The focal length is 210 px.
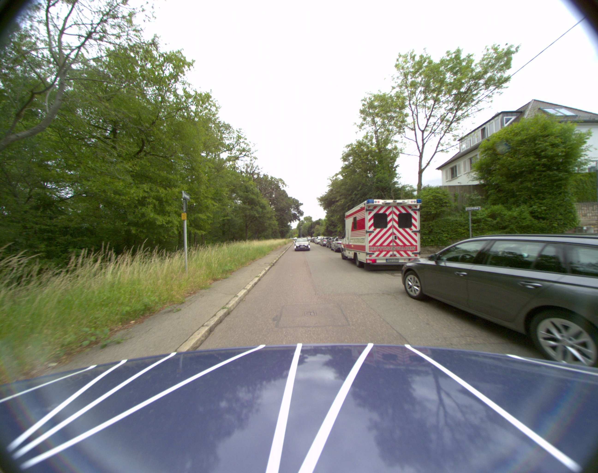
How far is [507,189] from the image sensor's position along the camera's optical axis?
14180 mm

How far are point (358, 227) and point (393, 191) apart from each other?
38.1ft

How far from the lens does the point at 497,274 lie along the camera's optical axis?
326 centimetres

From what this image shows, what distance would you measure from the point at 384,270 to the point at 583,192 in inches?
623

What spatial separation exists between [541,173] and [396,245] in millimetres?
11760

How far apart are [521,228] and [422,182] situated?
6475 millimetres

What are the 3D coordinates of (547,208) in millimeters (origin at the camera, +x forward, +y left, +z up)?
(11759, -13858, 1672)

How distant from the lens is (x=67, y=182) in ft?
20.9

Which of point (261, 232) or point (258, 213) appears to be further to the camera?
point (261, 232)

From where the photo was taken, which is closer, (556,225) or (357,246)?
(357,246)

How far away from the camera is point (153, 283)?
514 centimetres

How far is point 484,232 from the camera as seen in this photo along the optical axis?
1286cm

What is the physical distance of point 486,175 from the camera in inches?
572

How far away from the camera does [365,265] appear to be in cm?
831

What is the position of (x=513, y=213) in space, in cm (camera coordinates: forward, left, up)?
(1253, -1273, 154)

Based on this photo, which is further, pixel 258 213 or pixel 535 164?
pixel 258 213

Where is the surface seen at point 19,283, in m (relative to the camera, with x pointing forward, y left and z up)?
(6.42, 8.60, -1.37)

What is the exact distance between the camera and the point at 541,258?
2.53m

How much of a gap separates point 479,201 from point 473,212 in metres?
2.02

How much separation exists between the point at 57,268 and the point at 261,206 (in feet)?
71.2

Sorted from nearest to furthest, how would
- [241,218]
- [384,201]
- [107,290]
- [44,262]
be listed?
[107,290], [44,262], [384,201], [241,218]

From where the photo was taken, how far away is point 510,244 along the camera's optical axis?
1234 cm

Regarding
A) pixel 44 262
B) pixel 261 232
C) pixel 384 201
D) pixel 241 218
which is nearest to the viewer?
pixel 44 262
